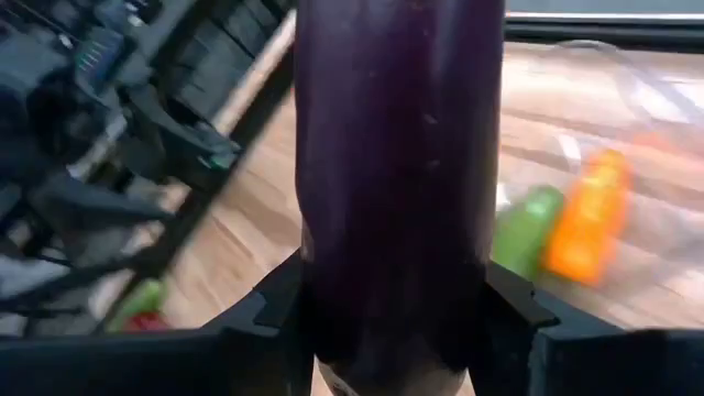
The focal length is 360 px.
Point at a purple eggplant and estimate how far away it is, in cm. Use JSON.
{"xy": [399, 56], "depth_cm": 5.6}
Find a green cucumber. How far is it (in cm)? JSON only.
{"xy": [526, 220], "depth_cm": 29.7}
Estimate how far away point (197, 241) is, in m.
0.620
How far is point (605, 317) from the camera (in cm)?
27.2
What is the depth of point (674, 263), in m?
0.263
